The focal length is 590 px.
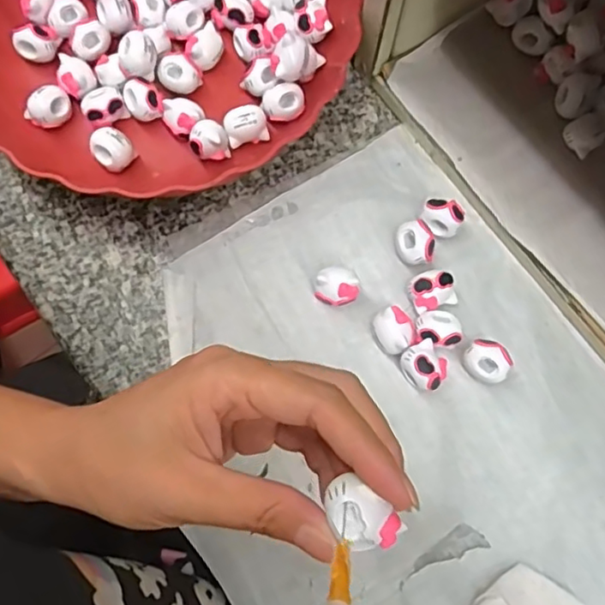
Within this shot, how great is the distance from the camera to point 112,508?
19.1 cm

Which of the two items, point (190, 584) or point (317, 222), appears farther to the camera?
point (317, 222)

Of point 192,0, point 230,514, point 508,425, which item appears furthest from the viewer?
point 192,0

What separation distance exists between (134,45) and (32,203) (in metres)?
0.113

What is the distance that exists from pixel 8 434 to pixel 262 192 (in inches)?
8.05

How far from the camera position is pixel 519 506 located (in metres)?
0.316

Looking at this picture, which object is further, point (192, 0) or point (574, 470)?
point (192, 0)

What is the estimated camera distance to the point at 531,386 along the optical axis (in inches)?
13.03

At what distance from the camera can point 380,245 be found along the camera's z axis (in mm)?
351

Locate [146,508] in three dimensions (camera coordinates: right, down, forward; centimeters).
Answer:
(-4.9, 6.6, 18.6)

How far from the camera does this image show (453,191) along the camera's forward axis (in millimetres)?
360

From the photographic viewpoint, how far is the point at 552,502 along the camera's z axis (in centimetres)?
31.8

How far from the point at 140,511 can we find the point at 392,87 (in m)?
0.280

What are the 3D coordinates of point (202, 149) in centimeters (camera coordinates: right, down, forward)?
(-5.9, -9.0, 34.6)

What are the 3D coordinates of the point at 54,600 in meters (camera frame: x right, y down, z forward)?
(-0.088, 0.105, 0.207)

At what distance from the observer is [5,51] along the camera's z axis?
1.209 ft

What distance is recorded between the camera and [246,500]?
0.605 feet

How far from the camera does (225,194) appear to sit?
0.362 metres

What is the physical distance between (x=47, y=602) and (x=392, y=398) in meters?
0.194

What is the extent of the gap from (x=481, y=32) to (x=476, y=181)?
3.94 inches

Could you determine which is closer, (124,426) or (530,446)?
(124,426)

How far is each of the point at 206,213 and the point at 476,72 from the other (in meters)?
0.188

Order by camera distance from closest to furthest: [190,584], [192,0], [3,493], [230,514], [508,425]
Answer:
[230,514]
[3,493]
[190,584]
[508,425]
[192,0]
